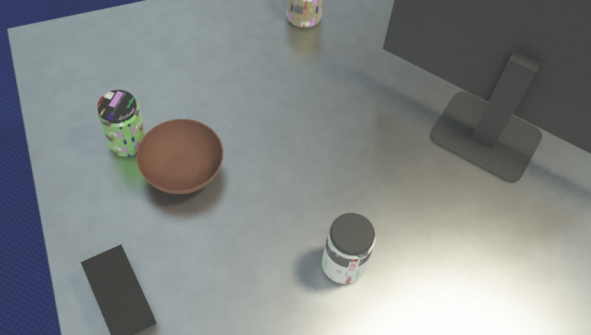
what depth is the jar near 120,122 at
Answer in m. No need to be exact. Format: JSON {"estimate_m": 1.4}
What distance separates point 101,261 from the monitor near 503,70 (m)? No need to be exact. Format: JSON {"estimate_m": 0.9}
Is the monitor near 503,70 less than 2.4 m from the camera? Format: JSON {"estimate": true}
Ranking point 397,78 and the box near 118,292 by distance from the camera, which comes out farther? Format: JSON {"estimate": "point 397,78"}
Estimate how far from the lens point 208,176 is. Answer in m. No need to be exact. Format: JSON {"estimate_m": 1.4}
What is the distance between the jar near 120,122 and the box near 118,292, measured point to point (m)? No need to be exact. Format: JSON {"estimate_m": 0.3}
